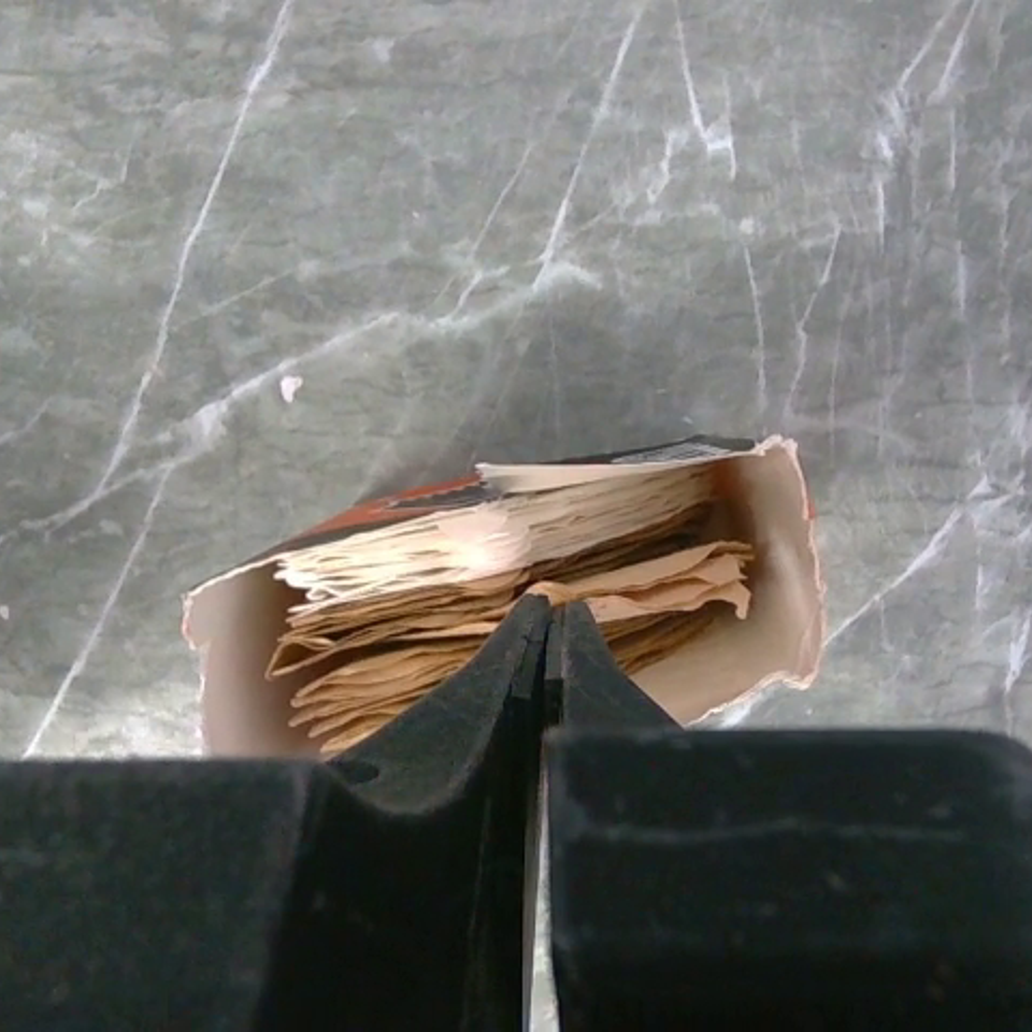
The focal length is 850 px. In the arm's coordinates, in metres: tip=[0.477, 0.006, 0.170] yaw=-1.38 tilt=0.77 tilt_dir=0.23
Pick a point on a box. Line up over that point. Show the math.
Box: pixel (237, 611)
Going straight down, the gripper lands at: (581, 554)
Offset right in the picture: about -0.078 m
Offset up in the picture: about -0.011 m
Picture right, in the arm's axes = (cos(yaw), sin(yaw)) = (cos(-1.38), sin(-1.38)) = (0.190, -0.982)
Picture up, in the arm's axes = (-sin(yaw), cos(yaw)) = (0.982, 0.190)
Move = offset right * picture right + offset up * picture up = -0.078 * (0.190, -0.982) + (-0.011) * (0.982, 0.190) = (-0.026, 0.075) m
New position = tip + move = (0.477, 0.006) + (-0.026, 0.075) = (0.451, 0.081) m
Length of the move = sqrt((-0.026)^2 + 0.075^2) = 0.079 m
Already lined up (within 0.02 m)? 0.079 >= 0.02, so no
